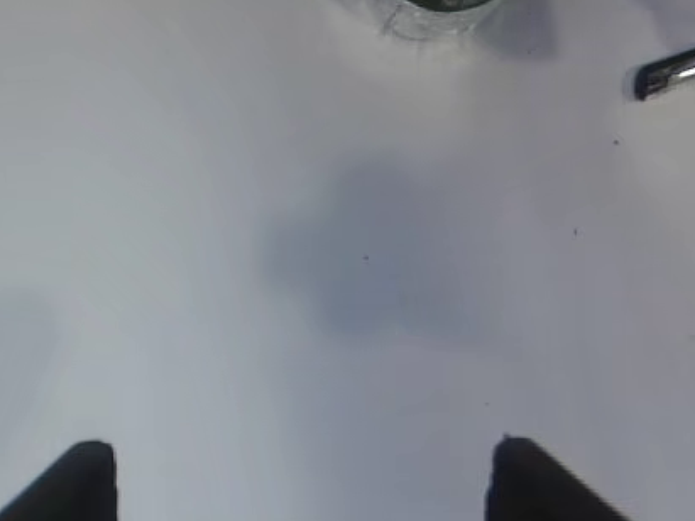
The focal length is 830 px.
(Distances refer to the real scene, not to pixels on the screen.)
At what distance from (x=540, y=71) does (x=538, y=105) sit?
0.014 m

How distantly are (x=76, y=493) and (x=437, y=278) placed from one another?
0.228 meters

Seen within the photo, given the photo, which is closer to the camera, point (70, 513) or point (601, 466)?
point (70, 513)

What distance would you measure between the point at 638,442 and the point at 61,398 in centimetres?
20.9

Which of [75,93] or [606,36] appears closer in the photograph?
[75,93]

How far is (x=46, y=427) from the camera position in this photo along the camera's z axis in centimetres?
28.3

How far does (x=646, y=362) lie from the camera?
1.052 feet

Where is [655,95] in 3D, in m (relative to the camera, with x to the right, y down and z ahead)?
(0.121, -0.065, 0.342)

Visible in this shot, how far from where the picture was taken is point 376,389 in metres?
0.303

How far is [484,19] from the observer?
0.341 meters

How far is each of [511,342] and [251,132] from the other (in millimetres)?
126

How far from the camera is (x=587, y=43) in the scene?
13.60 inches

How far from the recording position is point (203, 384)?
29.4 centimetres

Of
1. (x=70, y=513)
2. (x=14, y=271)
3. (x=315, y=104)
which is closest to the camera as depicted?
(x=70, y=513)

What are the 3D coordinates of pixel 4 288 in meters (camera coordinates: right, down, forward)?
(-0.123, 0.010, 0.291)

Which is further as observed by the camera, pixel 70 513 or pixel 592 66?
pixel 592 66

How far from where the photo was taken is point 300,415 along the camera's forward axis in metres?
0.297

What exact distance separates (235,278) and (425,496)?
0.104 m

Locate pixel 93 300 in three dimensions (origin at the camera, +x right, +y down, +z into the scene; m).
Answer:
(-0.092, 0.014, 0.295)

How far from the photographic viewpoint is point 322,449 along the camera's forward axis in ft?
0.971

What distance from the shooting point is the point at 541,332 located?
317 mm

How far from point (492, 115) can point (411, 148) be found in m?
0.035

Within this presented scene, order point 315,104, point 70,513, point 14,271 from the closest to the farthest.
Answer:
point 70,513
point 14,271
point 315,104
